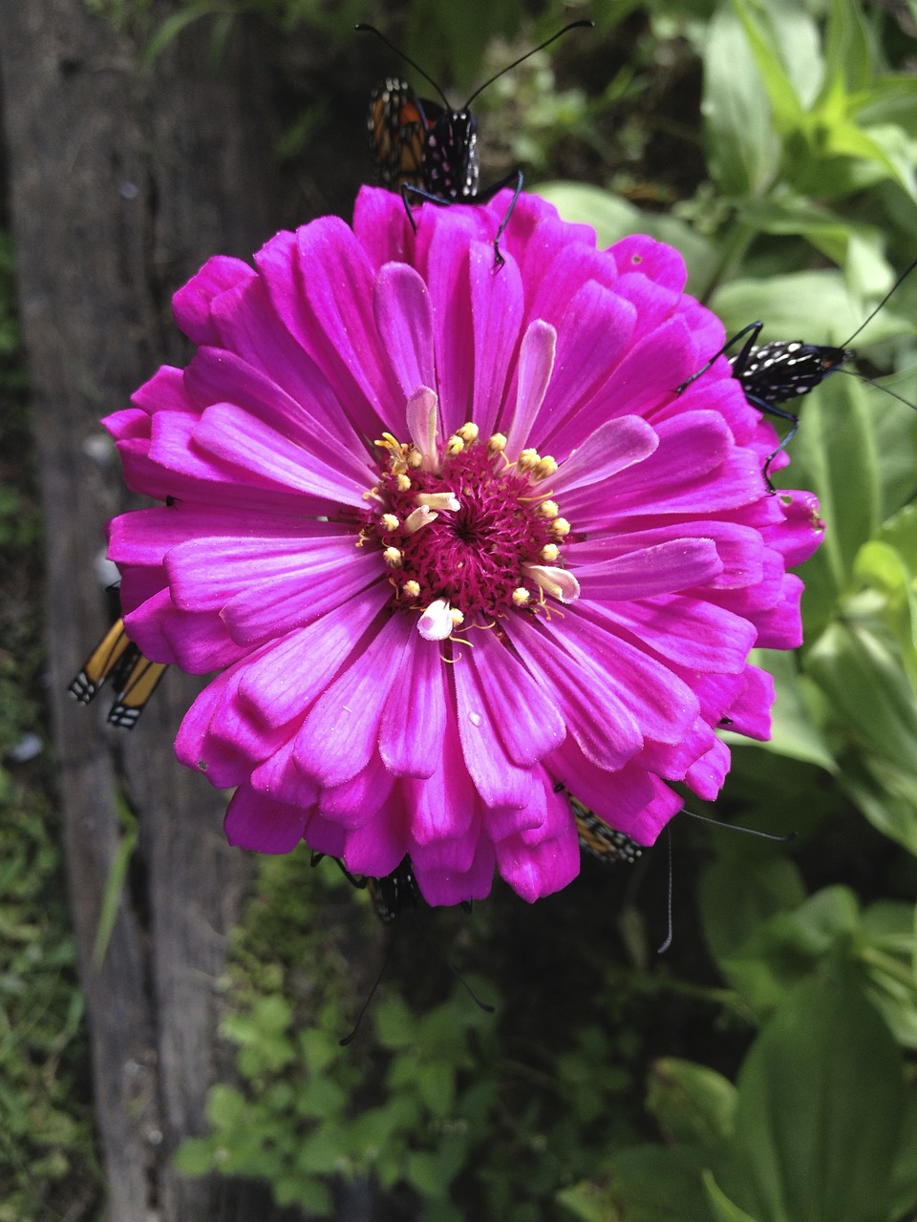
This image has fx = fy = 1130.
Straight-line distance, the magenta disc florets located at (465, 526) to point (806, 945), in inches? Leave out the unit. 4.3
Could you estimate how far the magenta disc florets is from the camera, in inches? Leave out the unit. 6.0
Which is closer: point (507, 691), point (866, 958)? point (507, 691)
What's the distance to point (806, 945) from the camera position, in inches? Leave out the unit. 8.0
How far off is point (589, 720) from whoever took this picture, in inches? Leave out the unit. 5.4
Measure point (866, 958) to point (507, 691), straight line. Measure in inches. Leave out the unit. 4.0
